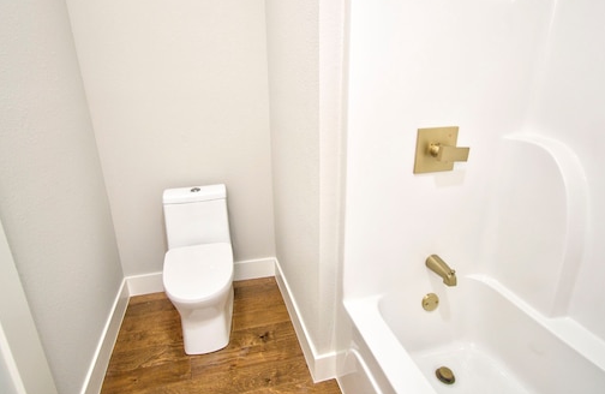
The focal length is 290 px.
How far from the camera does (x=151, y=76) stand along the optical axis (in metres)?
1.44

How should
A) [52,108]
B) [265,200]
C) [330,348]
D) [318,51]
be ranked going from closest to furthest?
[318,51], [52,108], [330,348], [265,200]

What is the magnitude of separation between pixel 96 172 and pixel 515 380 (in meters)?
2.02

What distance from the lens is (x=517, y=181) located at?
43.5 inches

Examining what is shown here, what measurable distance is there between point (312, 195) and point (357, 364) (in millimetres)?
625

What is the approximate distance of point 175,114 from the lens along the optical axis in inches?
60.3

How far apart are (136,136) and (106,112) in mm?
181

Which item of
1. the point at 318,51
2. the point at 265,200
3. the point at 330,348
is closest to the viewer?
the point at 318,51

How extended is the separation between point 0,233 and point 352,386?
4.05 ft

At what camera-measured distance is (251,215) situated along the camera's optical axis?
187cm

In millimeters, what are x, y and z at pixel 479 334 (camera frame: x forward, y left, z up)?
(1291, -721, -557)

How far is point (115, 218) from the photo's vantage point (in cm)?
164

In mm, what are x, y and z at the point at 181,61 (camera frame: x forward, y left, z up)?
(1450, 638, 713)

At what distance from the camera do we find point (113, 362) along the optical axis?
1398mm

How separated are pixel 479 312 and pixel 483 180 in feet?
1.82

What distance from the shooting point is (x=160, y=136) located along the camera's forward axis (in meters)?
1.55

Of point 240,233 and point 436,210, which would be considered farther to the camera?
point 240,233

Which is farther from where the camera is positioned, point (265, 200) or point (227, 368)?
point (265, 200)

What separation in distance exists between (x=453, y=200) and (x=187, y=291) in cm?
115

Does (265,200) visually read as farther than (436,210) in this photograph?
Yes

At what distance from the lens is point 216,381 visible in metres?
1.32

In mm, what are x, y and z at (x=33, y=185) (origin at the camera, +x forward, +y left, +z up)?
(893, 873, 39)

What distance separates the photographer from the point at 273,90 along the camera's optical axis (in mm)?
1532
